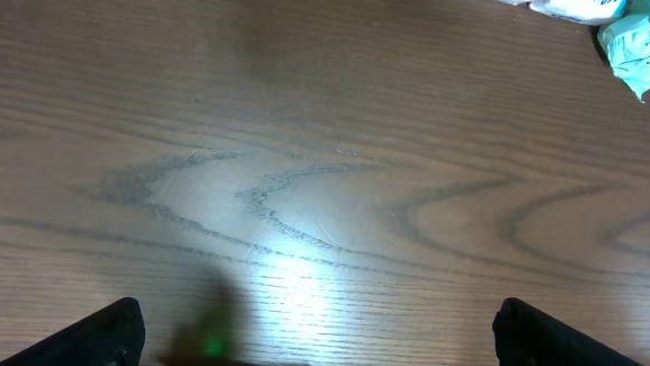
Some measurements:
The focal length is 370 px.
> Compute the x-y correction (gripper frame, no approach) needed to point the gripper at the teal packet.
21.9 cm right; 5.8 cm up
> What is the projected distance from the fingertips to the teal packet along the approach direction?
19.7 cm
